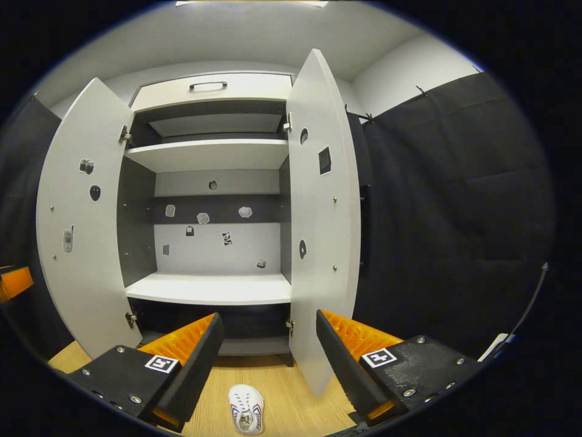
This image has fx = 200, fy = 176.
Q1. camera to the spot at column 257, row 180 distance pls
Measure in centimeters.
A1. 72.3 cm

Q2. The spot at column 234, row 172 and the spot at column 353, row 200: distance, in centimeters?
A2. 59.1 cm

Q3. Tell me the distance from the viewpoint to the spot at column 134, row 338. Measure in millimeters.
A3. 298 mm

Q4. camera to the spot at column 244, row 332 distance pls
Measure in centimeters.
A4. 51.7 cm

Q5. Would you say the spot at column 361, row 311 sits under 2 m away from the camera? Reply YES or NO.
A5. YES

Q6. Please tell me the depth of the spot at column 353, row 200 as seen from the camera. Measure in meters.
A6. 0.218 m

